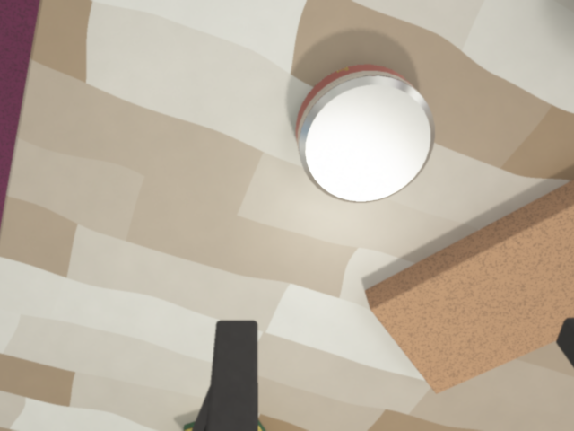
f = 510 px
Where does the box at column 520, row 278 sit, left or right, with respect to the gripper? The side of the gripper that the box at column 520, row 278 is on is the right.
Please report the left/right offset of the spot at column 569, row 254 from the gripper. Taken left-right from the claw, the spot at column 569, row 254 is located 0.192 m right.
sideways move needed to align with the spot at column 500, row 128? The left/right gap between the gripper fingers and the spot at column 500, row 128 measures 0.130 m right.
How far ahead, along the approach direction, is the box at column 520, row 278 from the gripper fingers? Along the tool axis, the box at column 520, row 278 sits beyond the tool tip by 0.216 m.
The can at column 364, row 134 and the spot at column 383, row 285, which one is more close to the robot fingers? Of the can at column 364, row 134 and the spot at column 383, row 285, the fingers are closer to the can at column 364, row 134.
Along the direction of approach, how far does the spot at column 500, row 128 lie ahead of the tips? Ignoring sideways offset, the spot at column 500, row 128 is ahead of the fingertips along the tool axis by 0.239 m.
How far back from the lens is the spot at column 569, row 254? Along the camera's viewing axis, the spot at column 569, row 254 is 0.377 m out.
